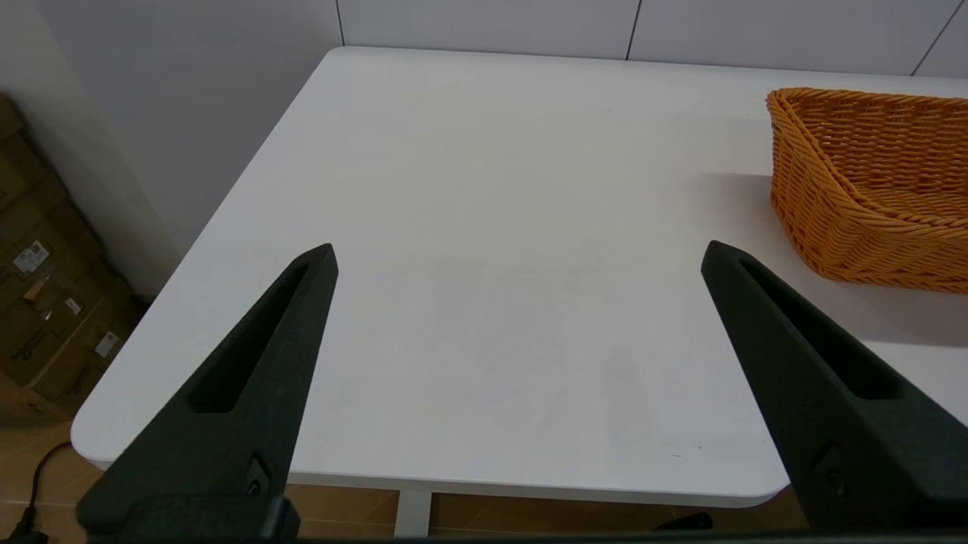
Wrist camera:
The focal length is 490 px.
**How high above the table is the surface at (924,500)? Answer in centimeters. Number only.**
21

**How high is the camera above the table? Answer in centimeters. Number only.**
27

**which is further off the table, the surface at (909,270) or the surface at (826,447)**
surface at (826,447)

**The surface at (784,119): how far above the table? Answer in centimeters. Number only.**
9

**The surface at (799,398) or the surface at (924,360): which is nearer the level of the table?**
surface at (924,360)

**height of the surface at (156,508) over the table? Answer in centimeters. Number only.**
21

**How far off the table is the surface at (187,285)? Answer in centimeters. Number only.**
0

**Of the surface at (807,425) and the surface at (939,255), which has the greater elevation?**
surface at (807,425)

